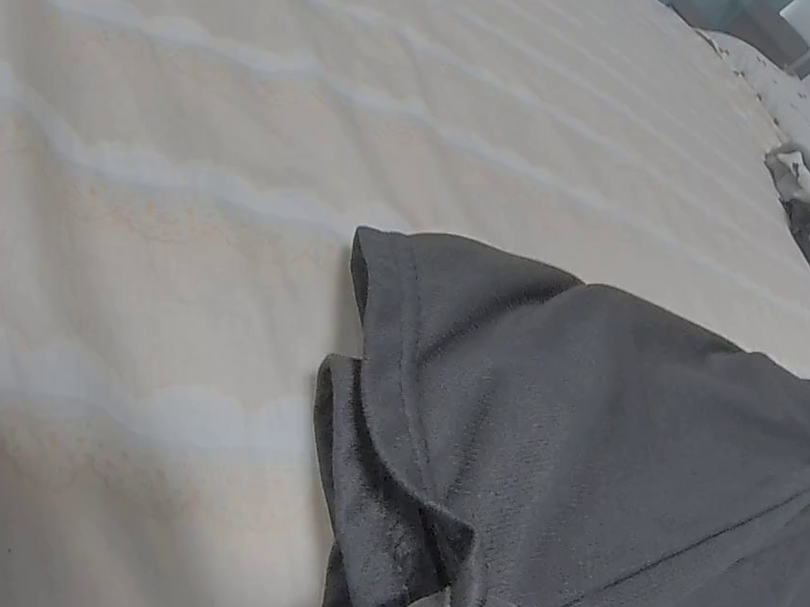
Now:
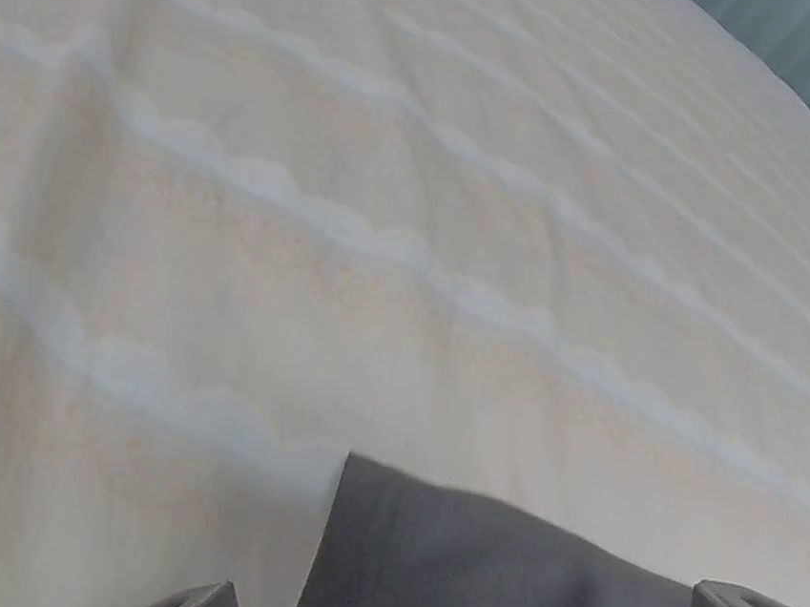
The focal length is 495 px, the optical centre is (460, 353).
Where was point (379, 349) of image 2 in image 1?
[313, 133]
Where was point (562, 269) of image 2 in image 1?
[424, 78]
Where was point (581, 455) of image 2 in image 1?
[476, 195]
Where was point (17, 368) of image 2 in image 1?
[50, 169]
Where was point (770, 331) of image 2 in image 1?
[597, 122]
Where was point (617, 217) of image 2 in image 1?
[456, 42]
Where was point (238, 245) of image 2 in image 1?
[183, 77]
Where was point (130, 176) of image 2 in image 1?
[77, 42]
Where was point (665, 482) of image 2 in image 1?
[542, 214]
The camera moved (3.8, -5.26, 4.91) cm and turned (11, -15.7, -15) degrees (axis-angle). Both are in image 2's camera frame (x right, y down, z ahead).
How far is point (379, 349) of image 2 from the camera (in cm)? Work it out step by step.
Same point in image 1: (313, 133)
Lens distortion: too large to triangulate
Estimated depth ~ 14.7 cm
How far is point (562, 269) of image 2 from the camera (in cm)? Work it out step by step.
Same point in image 1: (424, 78)
Lens distortion: too large to triangulate
Estimated depth ~ 20.4 cm
